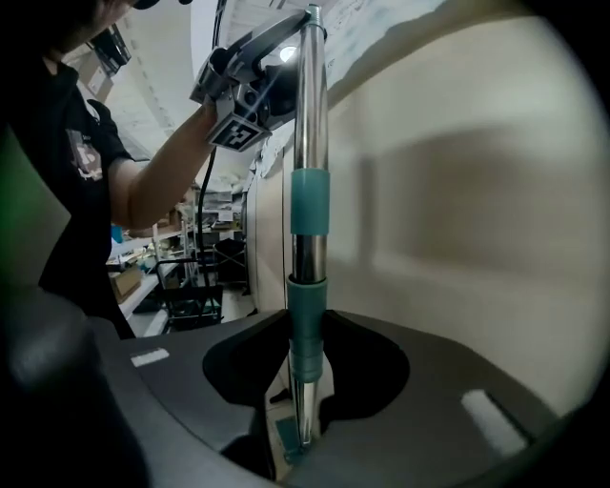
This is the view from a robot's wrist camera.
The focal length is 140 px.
Q: What depth would a depth sensor at the camera report for the spot at pixel column 229, row 293? I need it in m. Return JSON.
A: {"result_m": 2.16}
Q: what is distance between the spot at pixel column 418, row 303 and the spot at pixel column 206, row 244
I need it in m. Return JSON.
A: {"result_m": 3.54}
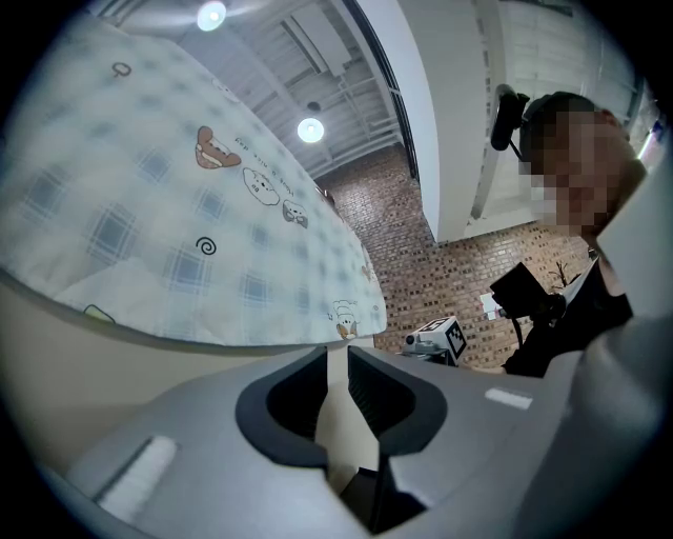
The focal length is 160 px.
Q: What depth would a depth sensor at the camera report for the spot at pixel column 361, row 193? I need it in m. Return JSON.
A: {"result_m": 3.05}
Q: what is distance between the spot at pixel column 361, row 193 and the spot at pixel column 335, row 253
I need it in m. Return JSON.
A: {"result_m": 3.09}
